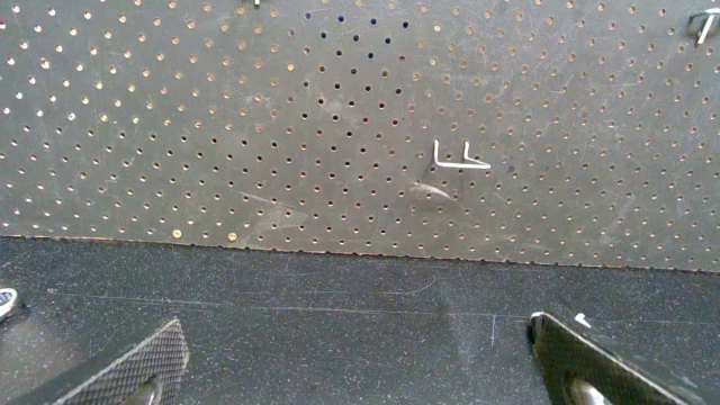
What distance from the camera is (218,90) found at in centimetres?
30.1

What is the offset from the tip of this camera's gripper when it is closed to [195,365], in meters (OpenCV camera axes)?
(-0.107, 0.074, 0.150)

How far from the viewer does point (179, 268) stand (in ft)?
1.067

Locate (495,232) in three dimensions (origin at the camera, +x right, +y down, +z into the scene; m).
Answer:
(0.141, 0.029, 0.358)

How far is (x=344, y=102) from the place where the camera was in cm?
30.9

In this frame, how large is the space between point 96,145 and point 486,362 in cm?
36.6

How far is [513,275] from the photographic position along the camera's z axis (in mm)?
355

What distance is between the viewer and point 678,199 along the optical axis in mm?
347

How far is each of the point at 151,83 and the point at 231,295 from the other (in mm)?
186

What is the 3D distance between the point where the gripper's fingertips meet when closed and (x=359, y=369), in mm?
177

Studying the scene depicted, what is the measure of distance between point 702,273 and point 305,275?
0.412 metres

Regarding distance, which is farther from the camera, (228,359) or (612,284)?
(612,284)

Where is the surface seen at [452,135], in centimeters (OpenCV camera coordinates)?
(8.9, -6.0, 32.1)

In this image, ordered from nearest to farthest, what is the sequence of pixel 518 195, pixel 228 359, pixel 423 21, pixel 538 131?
pixel 228 359, pixel 423 21, pixel 538 131, pixel 518 195

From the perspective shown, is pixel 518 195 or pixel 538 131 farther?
pixel 518 195

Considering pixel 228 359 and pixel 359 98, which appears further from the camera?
pixel 359 98

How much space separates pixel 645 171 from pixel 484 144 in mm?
158

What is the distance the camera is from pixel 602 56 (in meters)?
0.302

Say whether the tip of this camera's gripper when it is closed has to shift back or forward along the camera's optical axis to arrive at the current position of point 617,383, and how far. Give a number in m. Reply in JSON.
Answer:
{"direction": "back", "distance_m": 0.033}

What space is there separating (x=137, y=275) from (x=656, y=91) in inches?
18.76

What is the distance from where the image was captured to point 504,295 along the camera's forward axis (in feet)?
1.083

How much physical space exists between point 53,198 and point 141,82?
14.1 centimetres

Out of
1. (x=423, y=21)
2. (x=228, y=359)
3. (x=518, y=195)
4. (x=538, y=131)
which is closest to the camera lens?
(x=228, y=359)

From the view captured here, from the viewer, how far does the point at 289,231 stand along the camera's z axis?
350 millimetres

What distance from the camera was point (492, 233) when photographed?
358mm

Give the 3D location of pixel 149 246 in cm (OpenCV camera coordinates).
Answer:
(-19.4, 4.2, 34.6)

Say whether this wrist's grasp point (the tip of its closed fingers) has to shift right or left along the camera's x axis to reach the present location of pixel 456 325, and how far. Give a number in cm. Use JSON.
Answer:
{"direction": "right", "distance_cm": 8.4}
